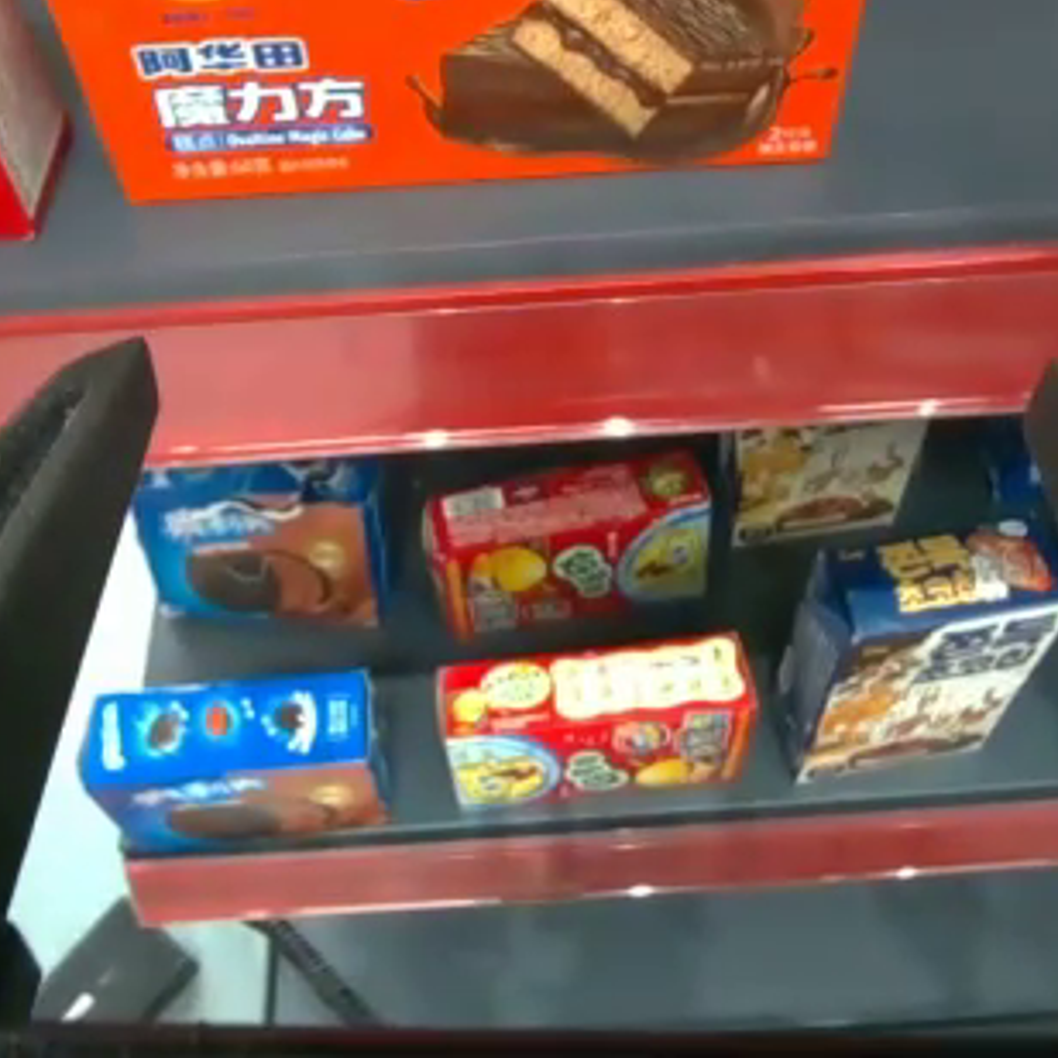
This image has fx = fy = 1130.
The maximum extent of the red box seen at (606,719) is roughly 151 mm.
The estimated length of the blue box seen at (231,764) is 140 mm.
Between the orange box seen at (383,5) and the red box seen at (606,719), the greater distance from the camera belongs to the red box.
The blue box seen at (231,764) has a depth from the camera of 540 mm.
